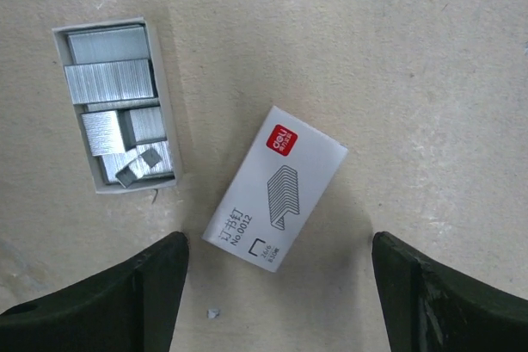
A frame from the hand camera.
### I want to know the distance between the gripper fingertips and the white box at 291,164. Use m.
approx. 0.035 m

